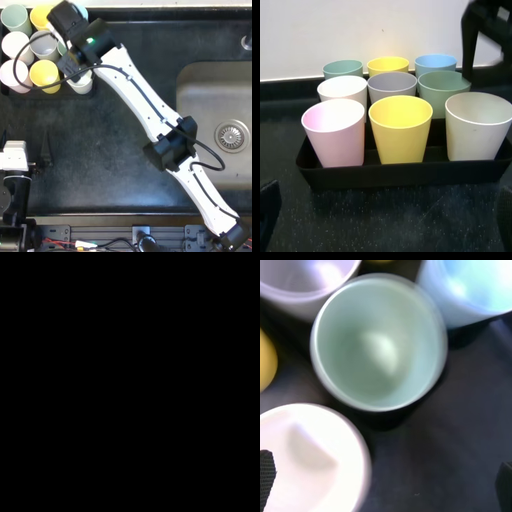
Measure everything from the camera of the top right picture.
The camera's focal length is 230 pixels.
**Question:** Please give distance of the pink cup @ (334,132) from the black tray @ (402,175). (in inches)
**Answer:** Looks like 3.8 inches.

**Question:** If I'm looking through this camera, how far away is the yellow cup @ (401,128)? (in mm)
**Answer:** 236 millimetres, roughly.

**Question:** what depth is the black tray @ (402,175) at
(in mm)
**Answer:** The depth is 271 millimetres.

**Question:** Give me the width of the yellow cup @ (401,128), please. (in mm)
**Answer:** Something like 64 millimetres.

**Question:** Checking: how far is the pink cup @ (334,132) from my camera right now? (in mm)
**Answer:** It's about 241 millimetres away.

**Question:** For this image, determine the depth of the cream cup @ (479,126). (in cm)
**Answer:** I'd say 23.6 centimetres.

